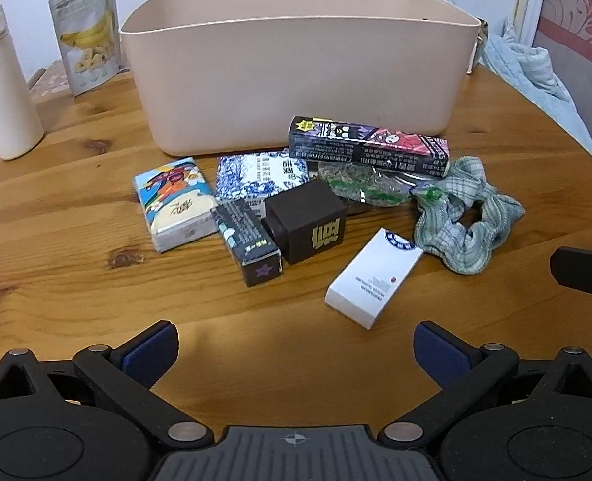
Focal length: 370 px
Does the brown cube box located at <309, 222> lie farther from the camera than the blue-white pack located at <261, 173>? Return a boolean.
false
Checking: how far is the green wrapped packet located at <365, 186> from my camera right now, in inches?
Around 8.8 in.
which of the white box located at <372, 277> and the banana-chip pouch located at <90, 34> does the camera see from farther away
The more distant is the banana-chip pouch.
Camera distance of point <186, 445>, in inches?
2.3 in.
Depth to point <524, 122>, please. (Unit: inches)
Its depth is about 14.3 in.
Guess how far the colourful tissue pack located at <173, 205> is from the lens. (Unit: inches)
It's about 9.0 in away.
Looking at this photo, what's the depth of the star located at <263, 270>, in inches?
That's 8.2 in.
